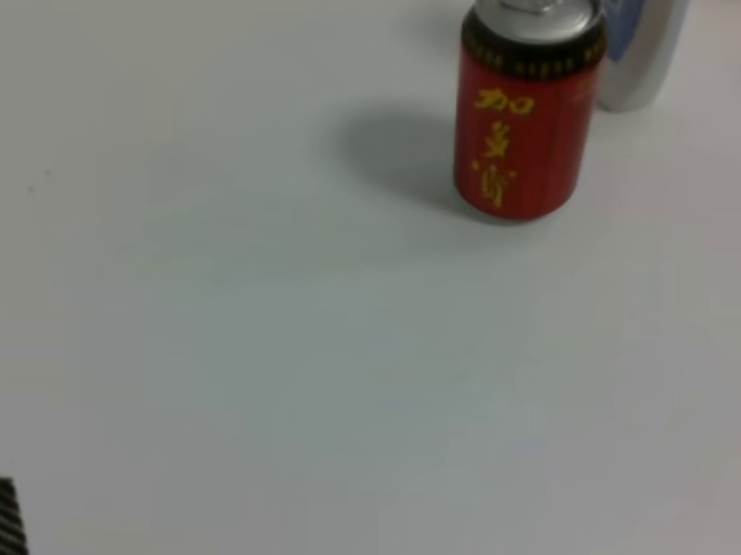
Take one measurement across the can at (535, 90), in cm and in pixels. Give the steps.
Actual size ≈ 6.0 cm
Endpoints: (460, 87), (594, 94)
Size in pixels = √((594 - 460)² + (94 - 87)²) = 134 px
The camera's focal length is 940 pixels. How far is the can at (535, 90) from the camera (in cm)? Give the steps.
Distance from the camera = focal length · actual size / size in pixels = 940 · 6.0 / 134 = 42.1 cm
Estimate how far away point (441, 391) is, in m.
0.420
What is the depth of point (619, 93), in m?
0.524
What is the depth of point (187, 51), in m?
0.584
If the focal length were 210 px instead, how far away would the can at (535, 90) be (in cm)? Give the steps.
Distance from the camera = focal length · actual size / size in pixels = 210 · 6.0 / 134 = 9.4 cm
